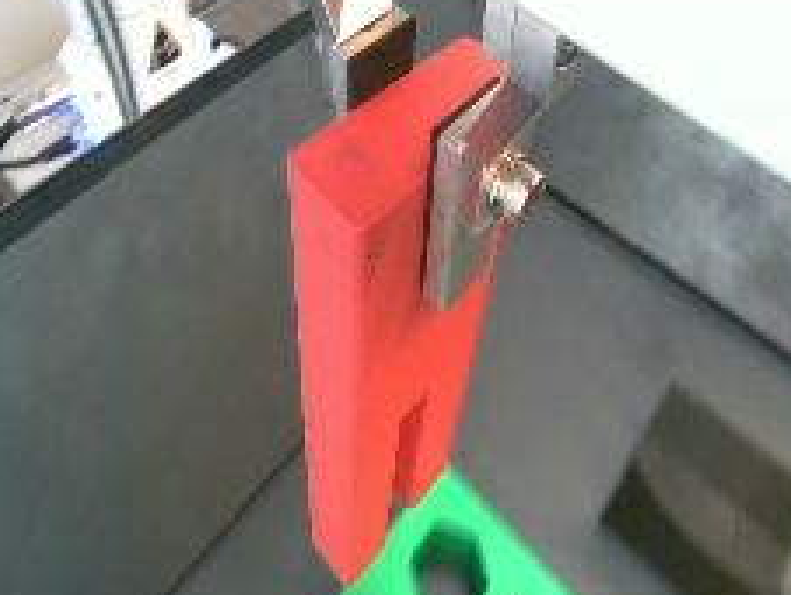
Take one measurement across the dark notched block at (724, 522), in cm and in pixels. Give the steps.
Real span ≈ 11.0 cm
Endpoints: (676, 583), (773, 463)
Span in the image = √((773 − 676)² + (583 − 463)²) = 154 px
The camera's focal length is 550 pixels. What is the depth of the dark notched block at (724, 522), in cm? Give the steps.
Depth = focal length × real span ÷ span in the image = 550 × 11.0 ÷ 154 = 39.3 cm
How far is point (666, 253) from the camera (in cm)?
54.5
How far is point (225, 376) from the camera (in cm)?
42.1
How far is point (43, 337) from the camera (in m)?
0.351
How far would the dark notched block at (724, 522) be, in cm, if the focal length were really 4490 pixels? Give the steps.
Depth = focal length × real span ÷ span in the image = 4490 × 11.0 ÷ 154 = 320.7 cm
